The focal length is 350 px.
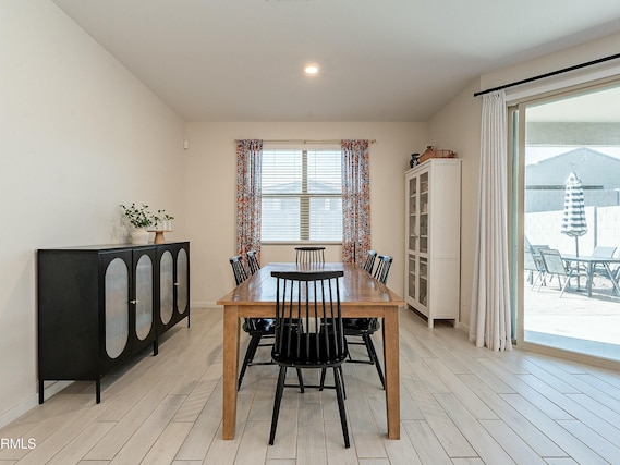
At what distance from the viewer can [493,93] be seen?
358cm

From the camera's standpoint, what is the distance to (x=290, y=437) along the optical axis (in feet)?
6.46

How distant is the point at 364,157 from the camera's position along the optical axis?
5.17 metres

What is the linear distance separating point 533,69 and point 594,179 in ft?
3.90

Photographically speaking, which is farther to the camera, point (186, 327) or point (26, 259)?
point (186, 327)

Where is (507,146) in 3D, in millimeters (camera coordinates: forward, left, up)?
(3564, -1994, 871)

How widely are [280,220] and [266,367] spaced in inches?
103

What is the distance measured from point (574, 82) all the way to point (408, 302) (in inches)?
127

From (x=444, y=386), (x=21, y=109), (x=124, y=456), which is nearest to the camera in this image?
(x=124, y=456)

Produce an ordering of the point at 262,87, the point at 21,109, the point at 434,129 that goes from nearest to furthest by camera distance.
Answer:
the point at 21,109 < the point at 262,87 < the point at 434,129

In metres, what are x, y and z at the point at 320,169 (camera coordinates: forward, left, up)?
(5.26, -0.16, 0.95)

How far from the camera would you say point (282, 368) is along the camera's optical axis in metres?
1.98

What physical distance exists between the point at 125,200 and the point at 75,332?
159 centimetres

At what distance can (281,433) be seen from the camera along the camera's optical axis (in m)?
2.00

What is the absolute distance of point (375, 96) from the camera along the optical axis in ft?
13.9

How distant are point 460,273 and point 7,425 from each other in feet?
14.0

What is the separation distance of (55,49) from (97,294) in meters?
1.81

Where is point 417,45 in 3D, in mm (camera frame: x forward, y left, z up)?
(3070, -942, 1638)

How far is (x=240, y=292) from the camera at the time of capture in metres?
2.25

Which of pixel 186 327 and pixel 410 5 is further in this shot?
pixel 186 327

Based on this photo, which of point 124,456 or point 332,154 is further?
point 332,154

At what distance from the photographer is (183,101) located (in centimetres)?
440

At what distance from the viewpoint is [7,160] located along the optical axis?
210 centimetres
